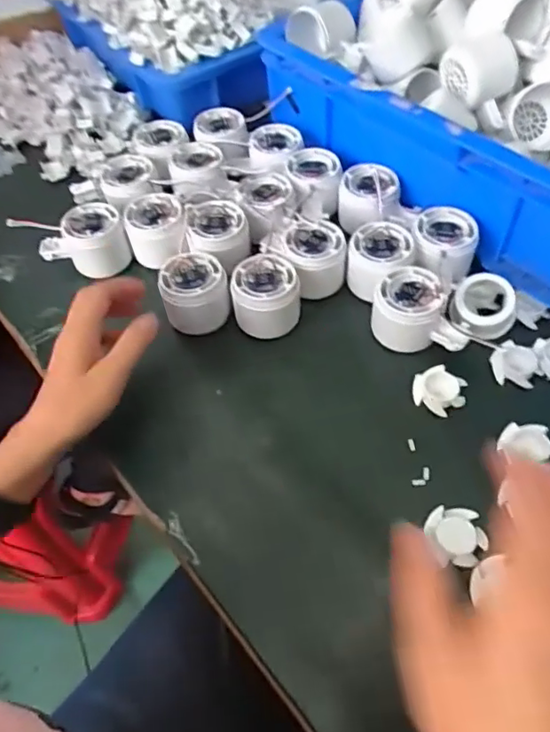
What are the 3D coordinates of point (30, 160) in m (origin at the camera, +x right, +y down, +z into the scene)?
(-0.290, -0.244, 0.680)

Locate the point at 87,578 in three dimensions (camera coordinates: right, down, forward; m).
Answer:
(-0.322, 0.365, 0.984)

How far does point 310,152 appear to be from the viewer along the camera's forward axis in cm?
58.2

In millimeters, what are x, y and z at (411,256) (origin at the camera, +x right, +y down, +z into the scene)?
(117, -94, 493)

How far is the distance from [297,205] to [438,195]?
134mm

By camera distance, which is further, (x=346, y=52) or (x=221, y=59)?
(x=221, y=59)

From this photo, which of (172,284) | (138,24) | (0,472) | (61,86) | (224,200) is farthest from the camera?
(61,86)

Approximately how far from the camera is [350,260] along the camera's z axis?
502 mm

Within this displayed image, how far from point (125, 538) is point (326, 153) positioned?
801 millimetres

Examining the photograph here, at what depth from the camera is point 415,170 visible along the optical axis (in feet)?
1.777

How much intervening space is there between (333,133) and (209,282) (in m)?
0.237

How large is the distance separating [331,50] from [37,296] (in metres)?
0.389

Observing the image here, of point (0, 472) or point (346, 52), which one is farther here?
point (346, 52)

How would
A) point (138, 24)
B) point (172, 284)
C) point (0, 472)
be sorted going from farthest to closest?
point (138, 24), point (172, 284), point (0, 472)

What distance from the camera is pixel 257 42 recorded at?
1.994ft

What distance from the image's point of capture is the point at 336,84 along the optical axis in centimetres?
52.8

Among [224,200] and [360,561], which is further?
[224,200]

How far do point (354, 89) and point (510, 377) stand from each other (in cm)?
28.8

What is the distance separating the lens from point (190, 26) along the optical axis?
24.68 inches

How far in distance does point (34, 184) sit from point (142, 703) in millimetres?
549

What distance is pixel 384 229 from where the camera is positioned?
512mm

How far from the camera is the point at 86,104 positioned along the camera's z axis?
0.685 meters

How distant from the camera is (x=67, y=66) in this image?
2.471 ft
